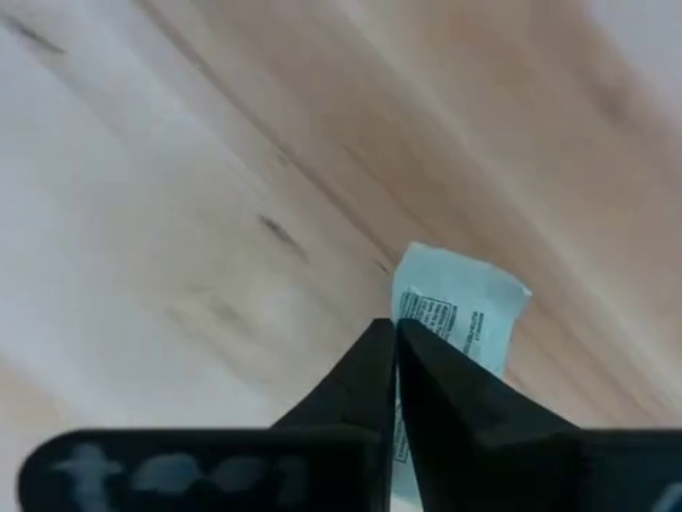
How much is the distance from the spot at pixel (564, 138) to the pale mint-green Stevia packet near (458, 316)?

5.1 cm

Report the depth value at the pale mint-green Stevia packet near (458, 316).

11.4 cm

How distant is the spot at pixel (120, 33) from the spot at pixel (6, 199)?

4.9 cm

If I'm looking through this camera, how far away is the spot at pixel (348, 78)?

10.8 cm

